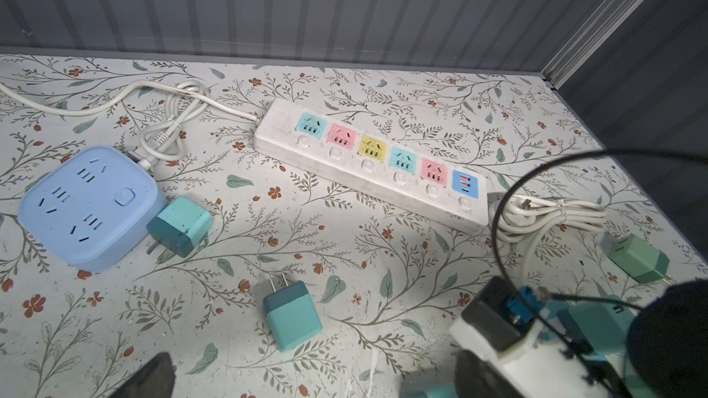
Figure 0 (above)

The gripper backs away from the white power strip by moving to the left.
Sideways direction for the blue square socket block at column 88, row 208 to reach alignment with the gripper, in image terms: right.
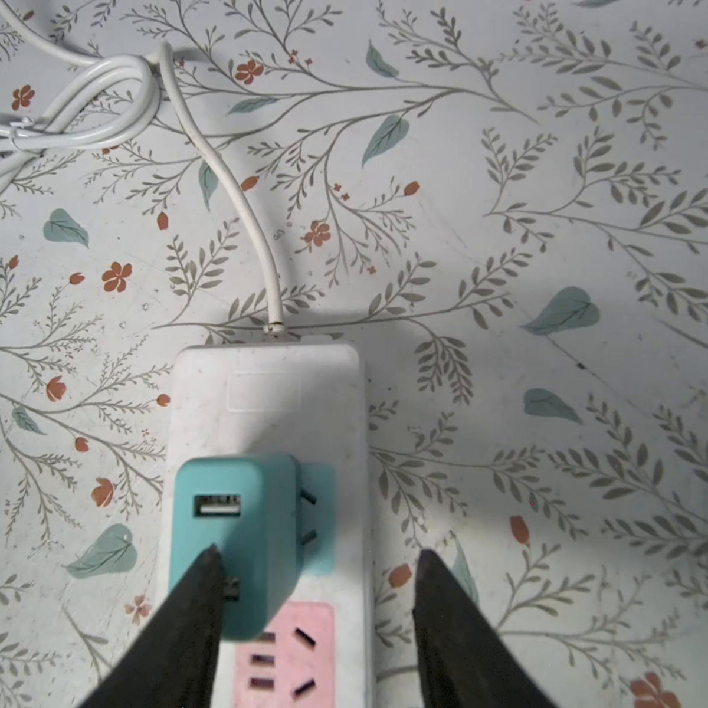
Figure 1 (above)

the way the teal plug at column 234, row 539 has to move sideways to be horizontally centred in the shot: right.
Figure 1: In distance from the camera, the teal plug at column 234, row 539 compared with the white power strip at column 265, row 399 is closer.
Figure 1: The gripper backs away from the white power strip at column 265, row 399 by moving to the right.
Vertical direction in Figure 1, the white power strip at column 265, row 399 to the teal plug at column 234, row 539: down.
